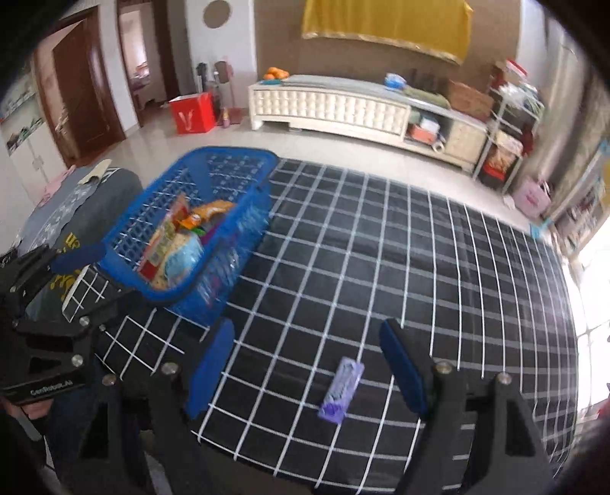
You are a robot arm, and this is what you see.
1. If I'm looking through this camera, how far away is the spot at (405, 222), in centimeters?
The spot at (405, 222) sits about 41.1 cm away.
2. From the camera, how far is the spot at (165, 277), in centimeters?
Somewhere near 30.2 cm.
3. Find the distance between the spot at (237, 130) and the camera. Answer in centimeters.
Around 162.6 cm.
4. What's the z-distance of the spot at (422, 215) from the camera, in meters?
Maybe 0.425 m.
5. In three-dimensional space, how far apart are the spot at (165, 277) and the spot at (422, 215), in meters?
Looks like 0.475 m.
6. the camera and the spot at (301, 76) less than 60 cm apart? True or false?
false
